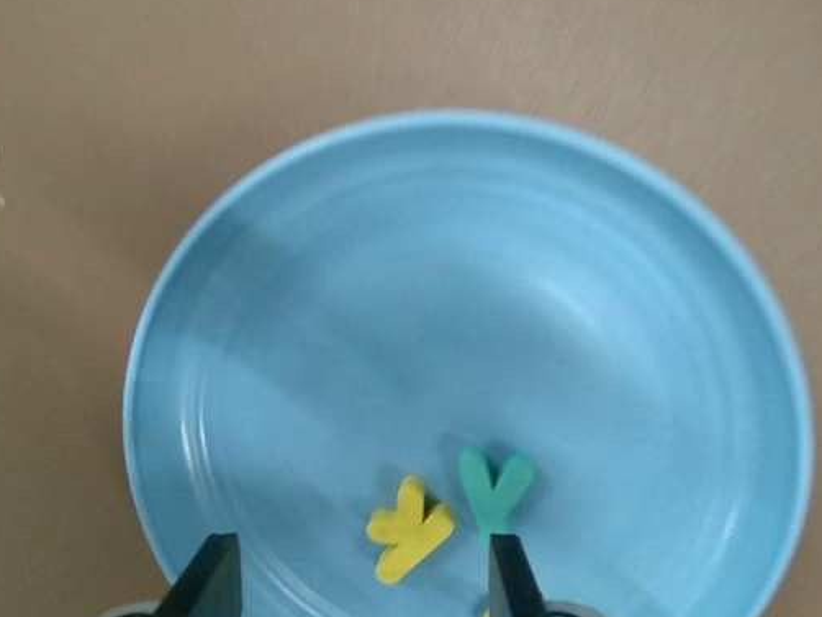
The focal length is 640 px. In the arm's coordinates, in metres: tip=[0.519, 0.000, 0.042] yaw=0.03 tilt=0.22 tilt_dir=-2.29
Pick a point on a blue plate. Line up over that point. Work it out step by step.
Blue plate: pixel (428, 283)
Spot straight below the gripper: (391, 479)
Error right in the image ~ 0.012 m
Error up in the image ~ 0.065 m
Image right, in the arm's axes = (cos(yaw), sin(yaw)) = (cos(0.03), sin(0.03)) = (1.000, 0.030)
Image up, in the arm's axes = (-sin(yaw), cos(yaw)) = (-0.030, 1.000)
Move = error right * image right + error up * image up = 0.012 * (1.000, 0.030) + 0.065 * (-0.030, 1.000) = (0.010, 0.065) m
Target = tip + move = (0.519, 0.000) + (0.010, 0.065) = (0.529, 0.065) m
Length of the move = sqrt(0.010**2 + 0.065**2) = 0.066 m
Lined up before moving (within 0.02 m)? 0.066 >= 0.02, so no
